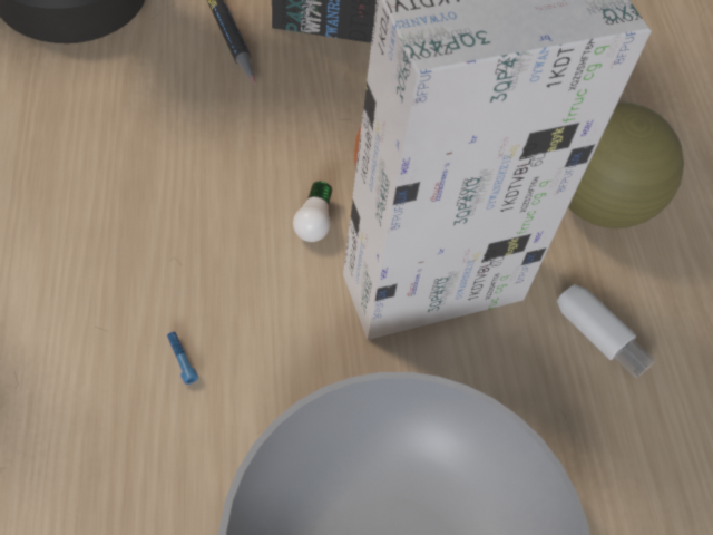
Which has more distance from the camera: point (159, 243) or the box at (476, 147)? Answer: point (159, 243)
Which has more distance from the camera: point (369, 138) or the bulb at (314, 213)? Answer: bulb at (314, 213)
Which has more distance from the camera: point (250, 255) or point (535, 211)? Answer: point (250, 255)
